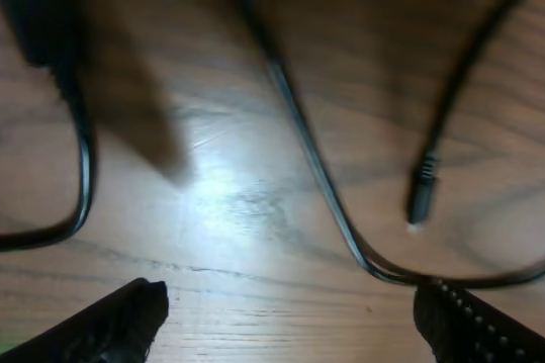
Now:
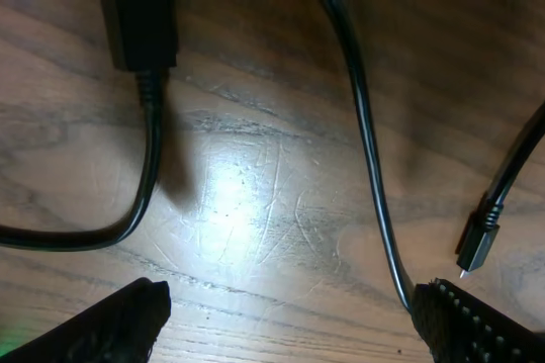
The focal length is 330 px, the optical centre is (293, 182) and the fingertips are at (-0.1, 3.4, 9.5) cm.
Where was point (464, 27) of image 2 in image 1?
out of view
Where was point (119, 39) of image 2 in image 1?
[21, 37]
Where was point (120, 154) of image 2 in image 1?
[59, 149]
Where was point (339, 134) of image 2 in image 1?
[265, 107]
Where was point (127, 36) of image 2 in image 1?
[28, 33]
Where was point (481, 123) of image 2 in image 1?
[402, 81]
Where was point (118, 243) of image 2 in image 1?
[73, 236]
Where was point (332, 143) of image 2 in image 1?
[260, 116]
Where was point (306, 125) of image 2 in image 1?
[232, 103]
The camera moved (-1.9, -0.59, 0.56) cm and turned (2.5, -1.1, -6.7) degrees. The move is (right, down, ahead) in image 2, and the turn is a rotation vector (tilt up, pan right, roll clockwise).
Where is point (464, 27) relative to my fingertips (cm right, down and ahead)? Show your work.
Match in image 1: out of view, so can't triangulate
Depth by eye ≈ 9.5 cm
Right of the camera = (x − centre x) × depth / focal length = (464 − 293) × 9.5 / 330 = 4.9 cm
Down from the camera = (y − centre y) × depth / focal length = (27 − 182) × 9.5 / 330 = -4.5 cm
Offset = (right, down, depth) − fingertips = (4.9, -4.5, 9.5) − (-0.1, 3.4, 9.5) = (5.0, -7.9, 0.0) cm
Between the fingers? no
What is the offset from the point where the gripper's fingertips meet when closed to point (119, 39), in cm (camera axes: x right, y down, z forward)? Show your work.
Match in image 1: (21, 37)
Lens distortion: small
With the camera's turn undone = (21, 37) rotated by (-2.5, 1.1, 6.7) degrees = (54, 27)
Parallax in x = 54 − 119 = -65 px
Pixels from centre = 54 − 293 = -239 px
Depth = (focal length × move right − pixels from centre × move ahead) / parallax = (330 × (-1.9) − (-239) × 0.56) / (-65) = (-627 − (-133.84)) / (-65) = -493.16 / (-65) = 7.6 cm
Right of the camera = (x − centre x) × depth / focal length = (119 − 293) × 7.6 / 330 = -4.0 cm
Down from the camera = (y − centre y) × depth / focal length = (39 − 182) × 7.6 / 330 = -3.3 cm
Offset = (right, down, depth) − fingertips = (-4.0, -3.3, 7.6) − (-0.1, 3.4, 9.5) = (-3.9, -6.7, -1.9) cm
Between the fingers? no
